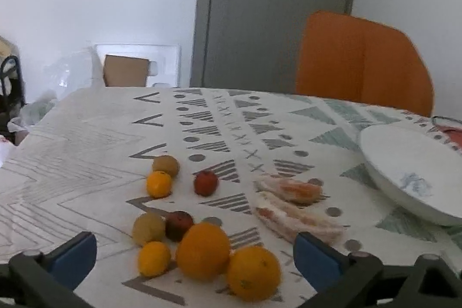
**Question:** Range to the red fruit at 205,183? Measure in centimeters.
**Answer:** Roughly 30.8 centimeters

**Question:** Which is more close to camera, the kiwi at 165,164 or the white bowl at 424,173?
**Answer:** The kiwi

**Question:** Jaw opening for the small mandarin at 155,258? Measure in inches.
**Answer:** Roughly 1.0 inches

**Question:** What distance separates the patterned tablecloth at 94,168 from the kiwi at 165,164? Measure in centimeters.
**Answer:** Roughly 7.9 centimeters

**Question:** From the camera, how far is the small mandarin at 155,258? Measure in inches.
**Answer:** Roughly 8.8 inches

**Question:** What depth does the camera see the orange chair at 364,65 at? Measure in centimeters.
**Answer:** Roughly 81.7 centimeters

